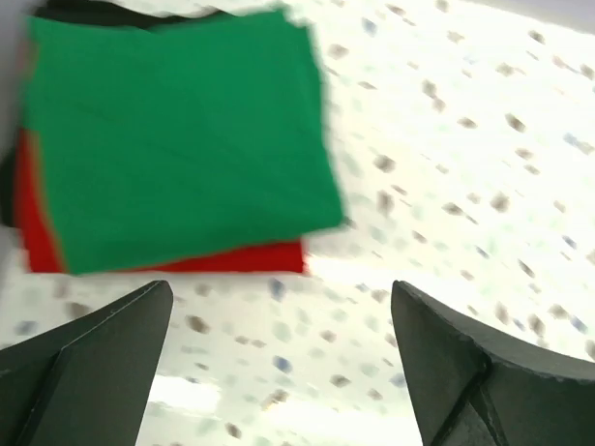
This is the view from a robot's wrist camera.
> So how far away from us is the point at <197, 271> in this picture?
30.4 centimeters.
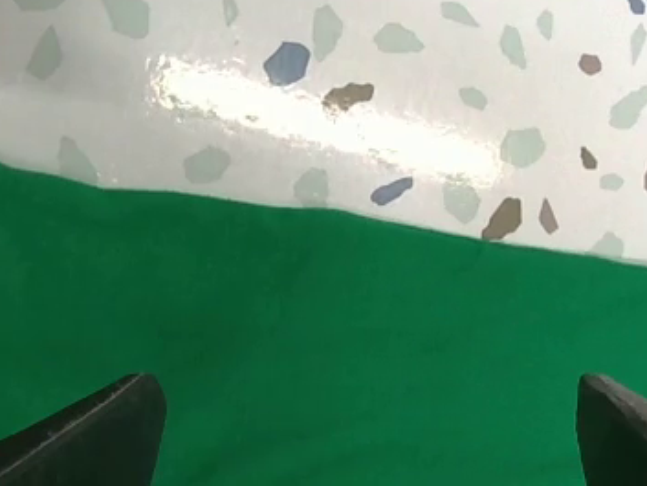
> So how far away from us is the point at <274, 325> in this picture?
23.7 centimeters.
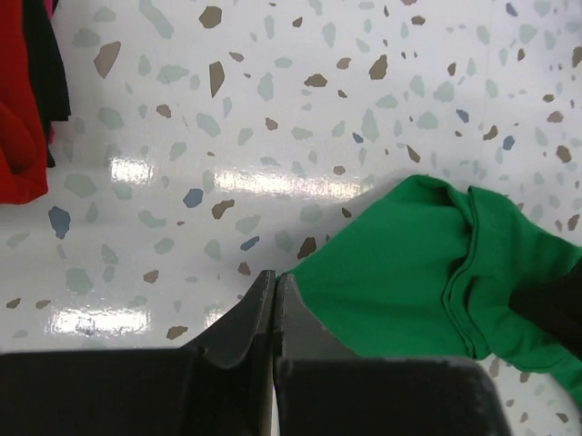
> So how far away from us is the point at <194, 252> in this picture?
26.1 centimeters.
